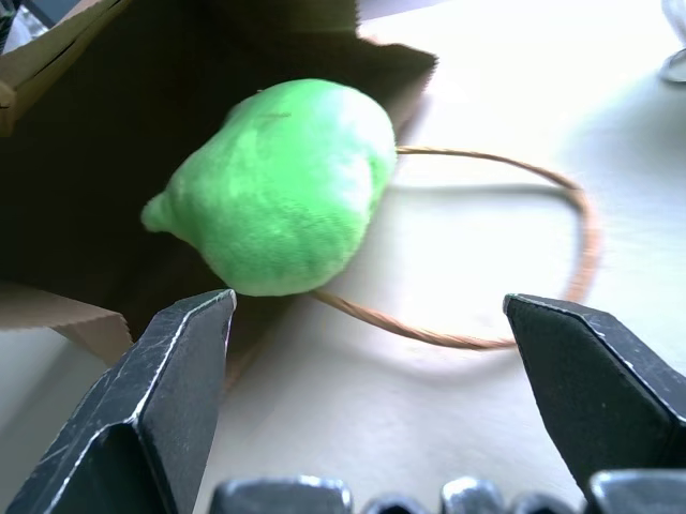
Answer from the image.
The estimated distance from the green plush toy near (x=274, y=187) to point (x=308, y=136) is 0.9 inches.
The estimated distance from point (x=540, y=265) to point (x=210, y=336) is 4.6 inches.
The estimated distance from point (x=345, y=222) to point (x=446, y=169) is 3.2 inches.
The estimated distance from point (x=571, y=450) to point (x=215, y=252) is 4.4 inches.
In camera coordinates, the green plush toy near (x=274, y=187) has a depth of 5.3 inches.
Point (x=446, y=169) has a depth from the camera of 7.6 inches.
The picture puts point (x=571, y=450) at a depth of 3.0 inches.
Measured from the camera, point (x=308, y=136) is 5.6 inches away.
